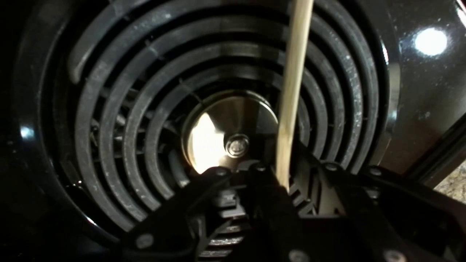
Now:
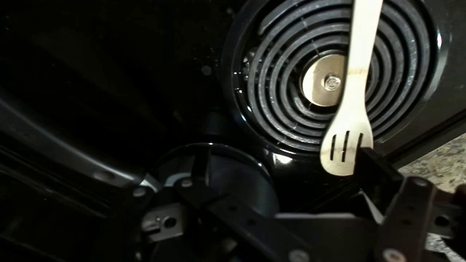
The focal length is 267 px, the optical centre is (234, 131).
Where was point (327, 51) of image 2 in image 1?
[214, 94]
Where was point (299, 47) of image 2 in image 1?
[158, 96]
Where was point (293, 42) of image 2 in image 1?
[145, 88]
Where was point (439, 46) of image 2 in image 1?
[386, 61]
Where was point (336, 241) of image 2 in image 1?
on the gripper
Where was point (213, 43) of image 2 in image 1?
out of view
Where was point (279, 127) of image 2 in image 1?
hidden
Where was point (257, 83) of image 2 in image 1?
[101, 170]
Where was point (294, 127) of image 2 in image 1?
hidden
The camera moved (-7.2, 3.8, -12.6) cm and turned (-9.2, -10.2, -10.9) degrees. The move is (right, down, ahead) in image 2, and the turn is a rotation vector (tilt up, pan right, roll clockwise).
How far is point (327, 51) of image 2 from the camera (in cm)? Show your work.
In image 1: (214, 94)
Lens distortion: small
With the camera's turn undone = (214, 94) rotated by (9.2, 10.2, 10.9) degrees = (274, 50)
Shift in x = 274 − 327 = -53 px
Pixels from centre = 274 − 234 = 40 px
Depth = (focal length × move right − pixels from centre × move ahead) ÷ shift = (267 × (-7.2) − 40 × (-12.6)) ÷ (-53) = (-1922.4 − (-504)) ÷ (-53) = -1418.4 ÷ (-53) = 26.8 cm
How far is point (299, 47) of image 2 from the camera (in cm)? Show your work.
In image 1: (158, 96)
Lens distortion: small
With the camera's turn undone = (158, 96) rotated by (9.2, 10.2, 10.9) degrees = (217, 44)
Shift in x = 217 − 299 = -82 px
Pixels from centre = 217 − 234 = -17 px
Depth = (focal length × move right − pixels from centre × move ahead) ÷ shift = (267 × (-7.2) − (-17) × (-12.6)) ÷ (-82) = (-1922.4 − 214.2) ÷ (-82) = -2136.6 ÷ (-82) = 26.1 cm
